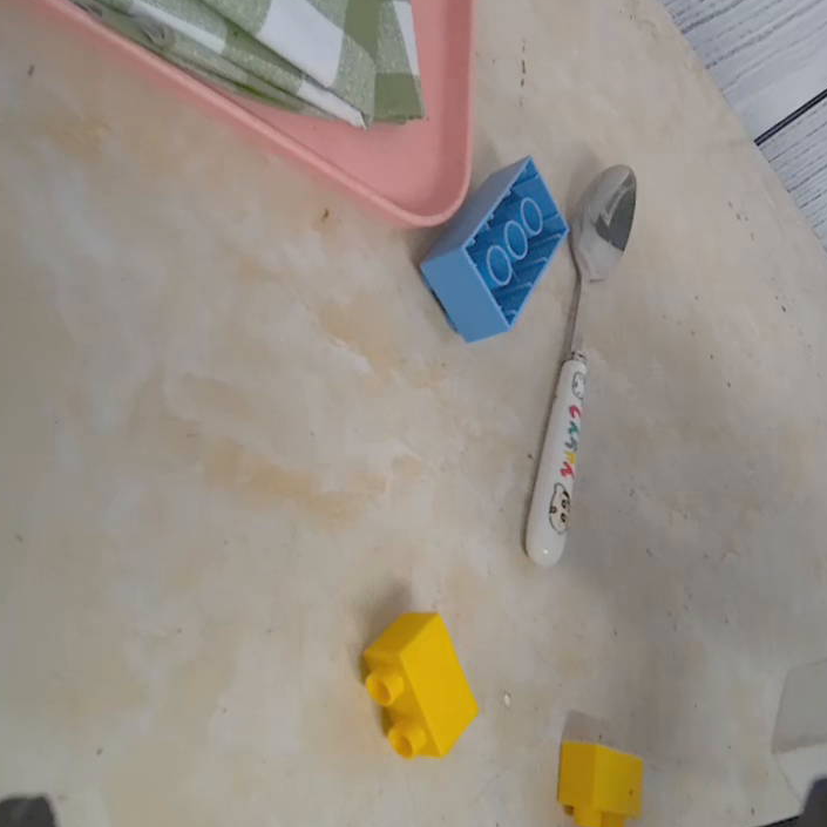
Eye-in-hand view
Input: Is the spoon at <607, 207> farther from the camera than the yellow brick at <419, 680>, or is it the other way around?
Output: spoon
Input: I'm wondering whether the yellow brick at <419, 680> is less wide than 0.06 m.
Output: yes
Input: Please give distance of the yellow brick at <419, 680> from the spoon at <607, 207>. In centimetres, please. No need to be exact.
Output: 22
